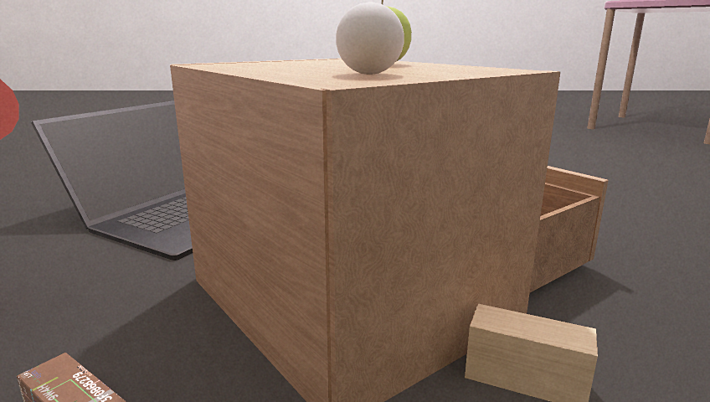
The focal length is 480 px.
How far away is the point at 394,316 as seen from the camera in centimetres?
45.4

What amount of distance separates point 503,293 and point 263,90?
0.36m

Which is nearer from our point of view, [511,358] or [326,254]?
[326,254]

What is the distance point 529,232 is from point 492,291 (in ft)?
0.27

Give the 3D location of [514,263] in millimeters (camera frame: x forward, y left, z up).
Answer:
(563, -188, -74)

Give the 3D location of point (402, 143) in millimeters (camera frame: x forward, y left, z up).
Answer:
(400, -40, 48)

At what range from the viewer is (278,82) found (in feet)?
1.31

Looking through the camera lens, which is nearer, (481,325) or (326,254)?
(326,254)

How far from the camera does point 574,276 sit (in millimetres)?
727

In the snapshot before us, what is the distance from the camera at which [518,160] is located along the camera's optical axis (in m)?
0.51

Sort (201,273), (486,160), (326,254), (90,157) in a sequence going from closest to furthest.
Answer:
1. (326,254)
2. (486,160)
3. (201,273)
4. (90,157)

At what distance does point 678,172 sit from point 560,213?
85.8 cm

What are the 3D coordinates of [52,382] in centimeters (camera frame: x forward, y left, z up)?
(45.1, 28.6, -17.1)

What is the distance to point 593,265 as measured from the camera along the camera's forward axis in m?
0.76

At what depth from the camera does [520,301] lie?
23.45 inches

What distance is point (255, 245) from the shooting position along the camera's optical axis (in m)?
0.50

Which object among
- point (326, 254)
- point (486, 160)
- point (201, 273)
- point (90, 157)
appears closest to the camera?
point (326, 254)

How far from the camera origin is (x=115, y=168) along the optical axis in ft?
3.15

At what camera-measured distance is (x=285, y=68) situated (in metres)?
0.56

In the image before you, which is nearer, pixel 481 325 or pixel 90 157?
pixel 481 325

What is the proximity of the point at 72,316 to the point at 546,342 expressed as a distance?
57.6cm

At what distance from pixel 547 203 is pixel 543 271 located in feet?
0.49

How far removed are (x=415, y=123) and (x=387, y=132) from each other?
0.03 meters
